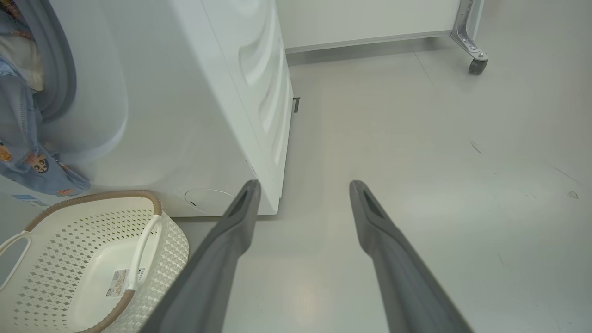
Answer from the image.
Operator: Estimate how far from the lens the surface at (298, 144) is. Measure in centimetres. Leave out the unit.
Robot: 63.1
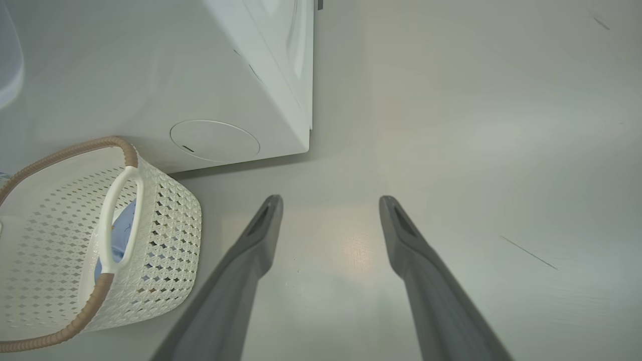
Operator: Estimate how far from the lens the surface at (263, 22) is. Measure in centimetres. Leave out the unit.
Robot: 24.7
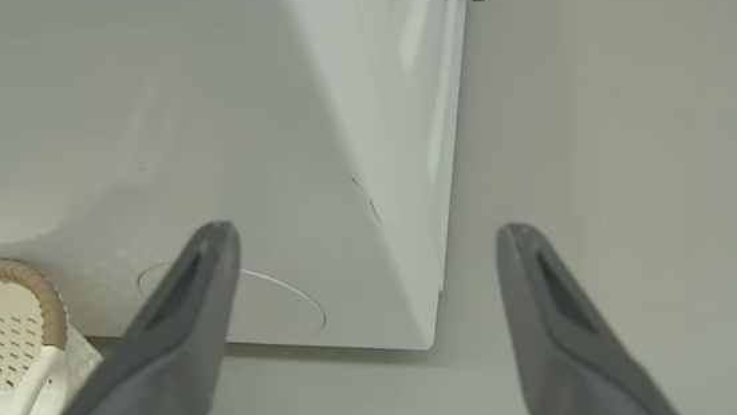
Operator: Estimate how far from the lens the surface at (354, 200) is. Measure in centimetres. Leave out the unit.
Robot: 28.1
